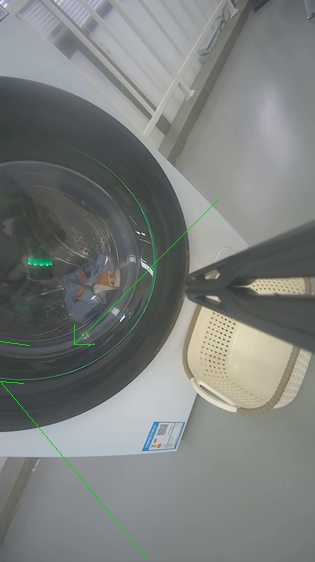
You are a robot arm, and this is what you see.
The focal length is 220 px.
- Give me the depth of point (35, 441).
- Approx. 32.6 cm.
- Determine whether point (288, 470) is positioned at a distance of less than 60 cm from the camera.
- Yes.
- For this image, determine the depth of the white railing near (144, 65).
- Approx. 140.3 cm.
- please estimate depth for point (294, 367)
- Approx. 32.5 cm.
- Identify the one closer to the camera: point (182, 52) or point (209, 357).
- Point (209, 357).
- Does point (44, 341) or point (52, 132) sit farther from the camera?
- Point (44, 341).
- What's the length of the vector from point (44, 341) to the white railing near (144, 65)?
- Approx. 187.4 cm.
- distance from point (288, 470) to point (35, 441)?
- Approx. 44.6 cm.
